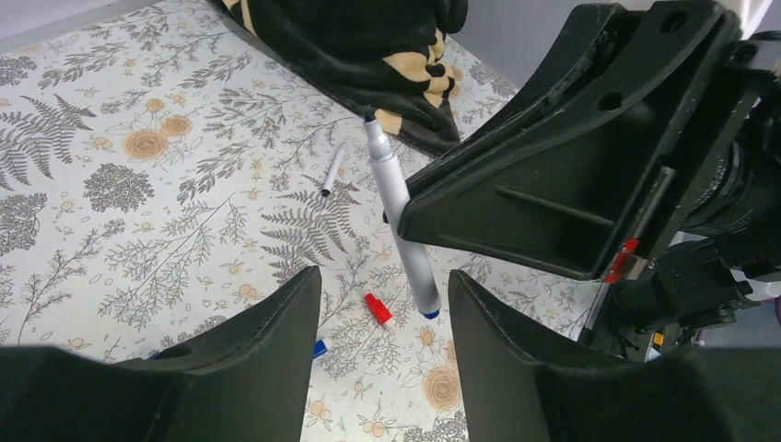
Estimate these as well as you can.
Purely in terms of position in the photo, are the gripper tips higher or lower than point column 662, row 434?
Higher
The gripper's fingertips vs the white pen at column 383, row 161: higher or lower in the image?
Lower
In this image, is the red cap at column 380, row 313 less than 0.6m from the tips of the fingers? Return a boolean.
True
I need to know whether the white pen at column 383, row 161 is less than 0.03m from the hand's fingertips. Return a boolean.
False
